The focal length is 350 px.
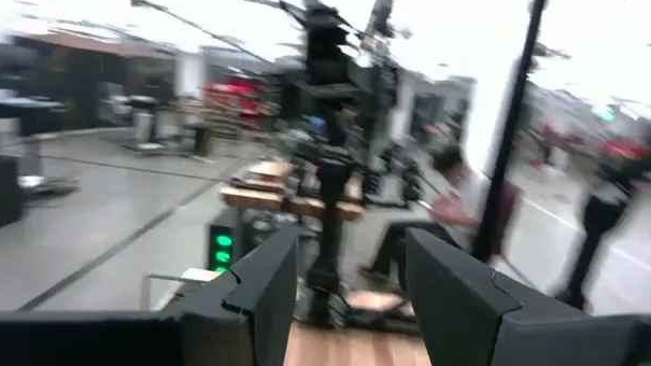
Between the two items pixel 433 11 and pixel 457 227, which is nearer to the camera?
pixel 457 227

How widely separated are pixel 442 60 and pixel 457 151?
8.486 feet

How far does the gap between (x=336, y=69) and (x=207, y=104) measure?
5.81 metres

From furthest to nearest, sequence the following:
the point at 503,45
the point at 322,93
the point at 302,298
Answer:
the point at 503,45 → the point at 302,298 → the point at 322,93

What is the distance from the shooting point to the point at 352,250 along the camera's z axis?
131.32 inches

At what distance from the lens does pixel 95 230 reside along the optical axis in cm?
321.4

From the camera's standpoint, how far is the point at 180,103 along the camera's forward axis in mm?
5686

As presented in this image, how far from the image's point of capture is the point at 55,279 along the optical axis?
94.43 inches

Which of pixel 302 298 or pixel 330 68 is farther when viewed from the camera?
pixel 302 298

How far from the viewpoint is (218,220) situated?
248.8 cm

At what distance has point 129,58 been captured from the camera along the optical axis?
17.503 ft

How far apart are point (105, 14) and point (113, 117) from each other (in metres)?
1.46

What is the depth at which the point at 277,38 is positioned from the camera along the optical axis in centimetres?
547.4

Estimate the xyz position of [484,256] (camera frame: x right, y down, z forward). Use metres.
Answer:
(0.381, 0.177, 0.830)

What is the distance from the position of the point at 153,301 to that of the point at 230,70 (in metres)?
4.24

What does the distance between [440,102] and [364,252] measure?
2.56 m

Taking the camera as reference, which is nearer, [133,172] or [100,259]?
[100,259]

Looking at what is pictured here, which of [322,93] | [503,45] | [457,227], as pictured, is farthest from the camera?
[503,45]

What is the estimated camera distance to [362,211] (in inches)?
75.52

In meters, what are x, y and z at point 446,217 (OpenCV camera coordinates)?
(0.902, 0.262, 2.605)

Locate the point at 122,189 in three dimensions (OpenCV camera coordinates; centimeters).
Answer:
(-260.0, 9.0, 442.3)

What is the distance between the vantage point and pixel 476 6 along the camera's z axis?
14.147 feet

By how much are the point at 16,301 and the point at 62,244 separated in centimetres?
83.4
